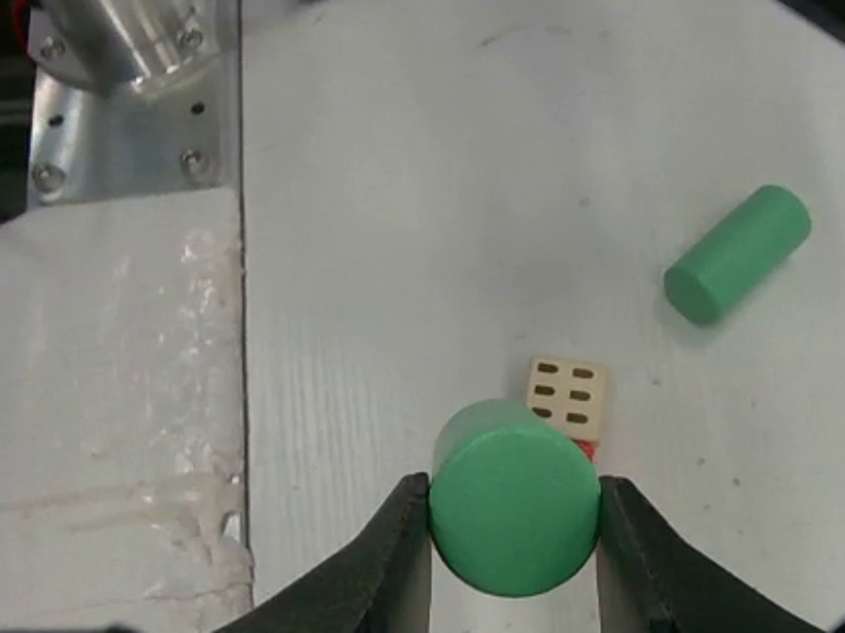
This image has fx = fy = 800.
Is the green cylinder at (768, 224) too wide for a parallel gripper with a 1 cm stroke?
yes

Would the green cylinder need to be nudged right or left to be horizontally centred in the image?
left

